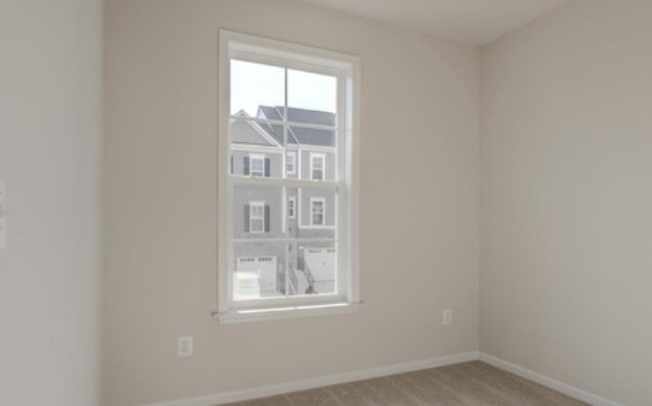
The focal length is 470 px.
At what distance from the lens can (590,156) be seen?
9.57 ft

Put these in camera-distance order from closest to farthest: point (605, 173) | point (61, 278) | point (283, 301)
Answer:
point (61, 278) → point (605, 173) → point (283, 301)

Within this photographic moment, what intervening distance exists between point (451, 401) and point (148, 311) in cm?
198

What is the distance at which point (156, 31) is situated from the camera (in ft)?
9.77

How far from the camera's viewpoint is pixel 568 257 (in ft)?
10.1

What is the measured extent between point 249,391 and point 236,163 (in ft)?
4.96

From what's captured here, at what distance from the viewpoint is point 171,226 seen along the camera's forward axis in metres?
2.98

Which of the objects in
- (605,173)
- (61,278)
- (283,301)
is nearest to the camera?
(61,278)

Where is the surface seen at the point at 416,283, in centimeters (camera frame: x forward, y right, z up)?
(368, 73, -64)

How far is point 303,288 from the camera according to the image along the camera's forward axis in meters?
3.41

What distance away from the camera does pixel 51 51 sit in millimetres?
1343

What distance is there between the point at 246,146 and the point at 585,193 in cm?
229

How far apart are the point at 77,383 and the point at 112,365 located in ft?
3.70

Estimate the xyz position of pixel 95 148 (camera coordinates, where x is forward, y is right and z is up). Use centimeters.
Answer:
(242, -112, 27)

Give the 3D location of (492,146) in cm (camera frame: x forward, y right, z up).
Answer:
(381, 139, 47)

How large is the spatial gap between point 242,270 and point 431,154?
68.3 inches

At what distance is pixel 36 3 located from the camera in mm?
1155

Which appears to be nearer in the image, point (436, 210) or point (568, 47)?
point (568, 47)

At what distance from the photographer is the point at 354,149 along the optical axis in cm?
347

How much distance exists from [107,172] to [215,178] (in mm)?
610

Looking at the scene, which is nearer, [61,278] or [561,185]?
[61,278]

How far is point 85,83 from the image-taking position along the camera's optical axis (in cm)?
206

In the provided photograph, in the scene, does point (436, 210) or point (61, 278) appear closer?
point (61, 278)
